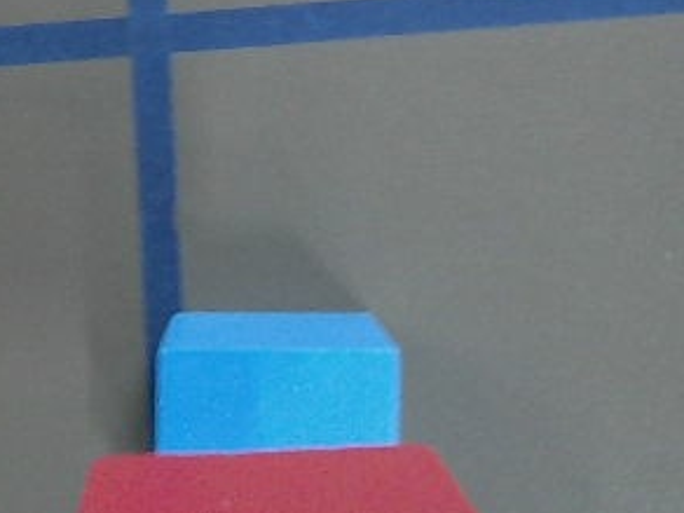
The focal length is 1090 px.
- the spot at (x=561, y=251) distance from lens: 28 cm
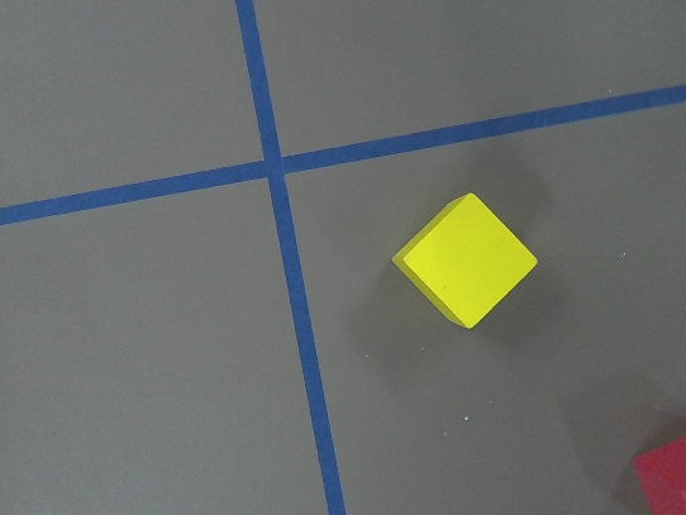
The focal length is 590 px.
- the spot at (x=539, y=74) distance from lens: 35 cm
